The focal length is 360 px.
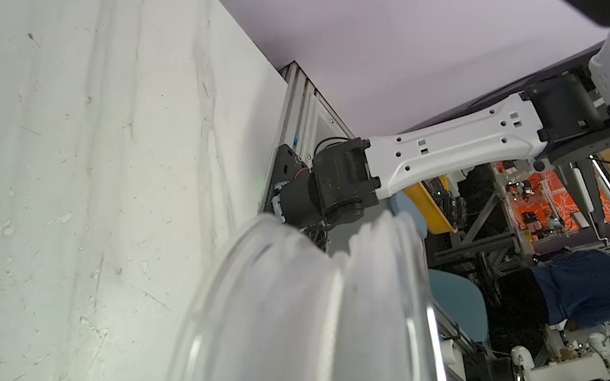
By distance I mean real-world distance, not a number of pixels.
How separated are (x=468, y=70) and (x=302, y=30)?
33.6 centimetres

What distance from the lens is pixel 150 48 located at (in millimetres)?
414

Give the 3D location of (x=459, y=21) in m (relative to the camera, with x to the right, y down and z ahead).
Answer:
(0.278, -0.284, 0.602)

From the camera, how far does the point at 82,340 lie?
28.5 centimetres

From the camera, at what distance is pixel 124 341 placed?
1.012ft

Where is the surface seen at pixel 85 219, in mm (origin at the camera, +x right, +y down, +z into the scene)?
(-175, 19, 308)

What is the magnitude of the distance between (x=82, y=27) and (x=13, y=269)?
218mm

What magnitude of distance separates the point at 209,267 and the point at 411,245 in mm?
342

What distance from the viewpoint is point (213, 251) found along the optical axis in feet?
1.322

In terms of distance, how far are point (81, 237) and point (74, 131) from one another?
0.086 m

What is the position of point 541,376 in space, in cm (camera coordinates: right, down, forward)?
(56.7, 40.8, 89.4)

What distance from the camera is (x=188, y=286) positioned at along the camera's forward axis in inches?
14.43

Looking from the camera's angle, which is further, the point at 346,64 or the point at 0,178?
the point at 346,64

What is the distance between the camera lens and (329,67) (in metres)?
0.698

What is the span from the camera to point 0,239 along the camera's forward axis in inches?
10.29

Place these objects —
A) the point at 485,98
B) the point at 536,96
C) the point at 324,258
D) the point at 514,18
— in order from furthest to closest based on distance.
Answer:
the point at 485,98 > the point at 514,18 > the point at 536,96 > the point at 324,258

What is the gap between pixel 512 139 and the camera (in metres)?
0.388

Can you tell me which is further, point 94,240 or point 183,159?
point 183,159

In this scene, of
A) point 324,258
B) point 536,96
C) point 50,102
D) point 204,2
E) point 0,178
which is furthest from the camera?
point 204,2

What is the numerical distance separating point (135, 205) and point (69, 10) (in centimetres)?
18.8

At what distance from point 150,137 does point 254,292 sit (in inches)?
13.85

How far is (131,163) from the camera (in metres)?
0.354

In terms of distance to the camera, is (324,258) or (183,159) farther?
(183,159)
